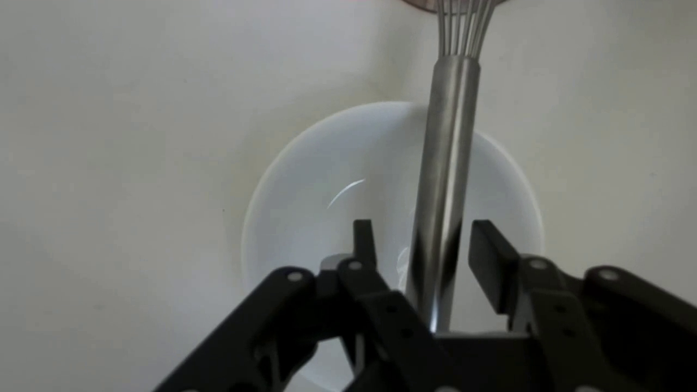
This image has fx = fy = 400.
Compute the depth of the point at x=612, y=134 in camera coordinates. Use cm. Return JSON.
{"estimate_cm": 20.5}
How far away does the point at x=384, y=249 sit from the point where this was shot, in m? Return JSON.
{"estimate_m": 0.198}
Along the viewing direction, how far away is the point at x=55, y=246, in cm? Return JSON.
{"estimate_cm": 20.1}
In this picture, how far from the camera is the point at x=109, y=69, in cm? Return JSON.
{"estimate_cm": 19.3}
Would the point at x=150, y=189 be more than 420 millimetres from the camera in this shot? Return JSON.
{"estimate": false}
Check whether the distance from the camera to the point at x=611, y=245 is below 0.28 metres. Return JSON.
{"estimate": true}
